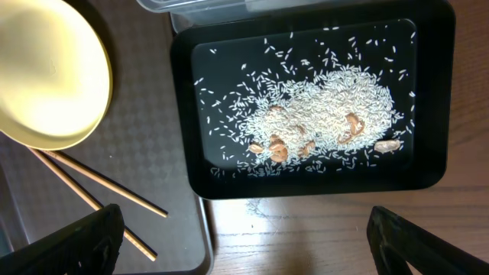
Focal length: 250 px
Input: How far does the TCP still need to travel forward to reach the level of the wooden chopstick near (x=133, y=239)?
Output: approx. 7.2 in
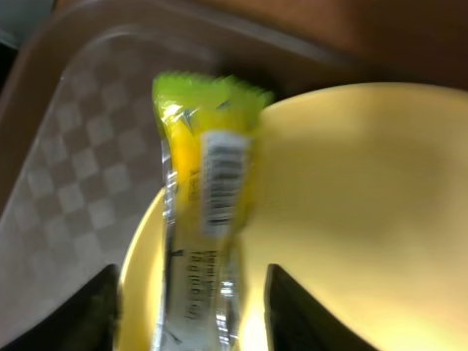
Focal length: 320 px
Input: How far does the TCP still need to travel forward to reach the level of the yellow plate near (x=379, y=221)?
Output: approx. 1.4 in
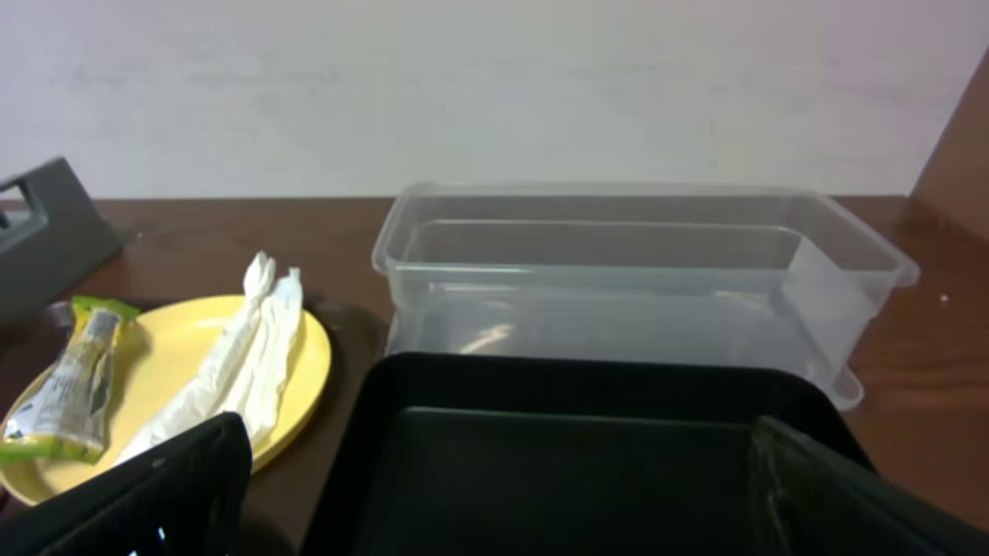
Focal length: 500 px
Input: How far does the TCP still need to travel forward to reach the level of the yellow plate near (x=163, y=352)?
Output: approx. 9.3 in
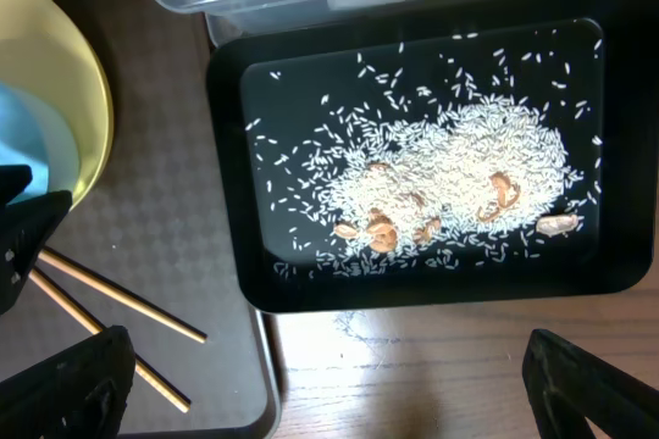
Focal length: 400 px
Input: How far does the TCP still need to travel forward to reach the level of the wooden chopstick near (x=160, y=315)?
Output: approx. 7.8 in
